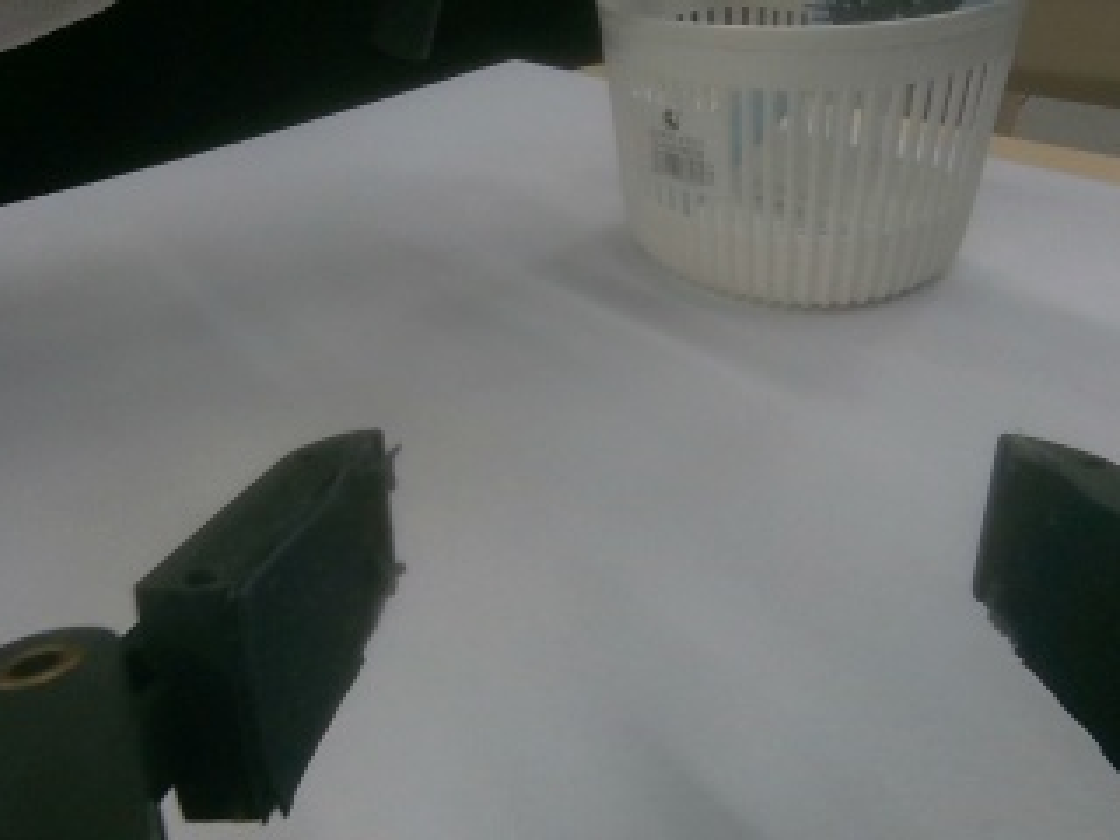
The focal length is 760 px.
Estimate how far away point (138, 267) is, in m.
0.372
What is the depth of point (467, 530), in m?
0.218
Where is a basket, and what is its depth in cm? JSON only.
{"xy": [803, 127], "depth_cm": 25.2}
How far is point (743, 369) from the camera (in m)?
0.269
